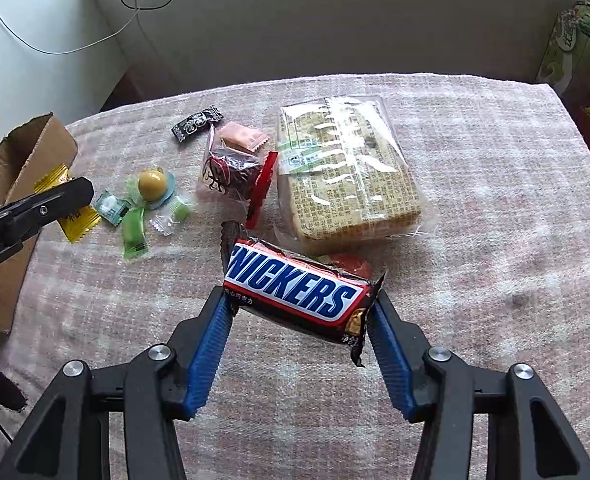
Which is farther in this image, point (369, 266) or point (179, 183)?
point (179, 183)

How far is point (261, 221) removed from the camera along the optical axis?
223 mm

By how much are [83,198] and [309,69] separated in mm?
650

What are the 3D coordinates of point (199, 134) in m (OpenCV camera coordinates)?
(-0.094, -0.102, 0.273)

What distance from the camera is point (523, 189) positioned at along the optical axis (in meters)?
0.197

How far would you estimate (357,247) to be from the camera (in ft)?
0.657

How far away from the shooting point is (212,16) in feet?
1.700

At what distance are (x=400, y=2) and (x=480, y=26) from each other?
8.06 inches

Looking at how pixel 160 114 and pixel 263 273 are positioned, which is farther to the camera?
pixel 160 114

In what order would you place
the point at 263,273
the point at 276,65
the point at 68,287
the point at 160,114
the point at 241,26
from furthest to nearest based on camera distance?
the point at 276,65 > the point at 241,26 > the point at 160,114 > the point at 68,287 > the point at 263,273

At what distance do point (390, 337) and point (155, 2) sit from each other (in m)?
0.762

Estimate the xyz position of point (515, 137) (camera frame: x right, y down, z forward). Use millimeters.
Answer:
(208, -93, 218)

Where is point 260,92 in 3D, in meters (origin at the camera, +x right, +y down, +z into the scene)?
(-0.036, -0.152, 0.286)

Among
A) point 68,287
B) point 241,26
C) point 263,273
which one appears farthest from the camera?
point 241,26

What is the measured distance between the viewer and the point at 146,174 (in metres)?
0.239

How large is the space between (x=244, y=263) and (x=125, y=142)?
0.895 feet

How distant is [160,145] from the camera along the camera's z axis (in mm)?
278

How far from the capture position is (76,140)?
12.50 inches

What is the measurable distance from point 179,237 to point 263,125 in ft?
0.414

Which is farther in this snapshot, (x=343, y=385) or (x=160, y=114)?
(x=160, y=114)

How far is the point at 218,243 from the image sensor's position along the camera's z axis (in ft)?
0.724

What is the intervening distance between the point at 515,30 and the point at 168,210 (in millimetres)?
804

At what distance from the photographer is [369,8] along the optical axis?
0.485 metres
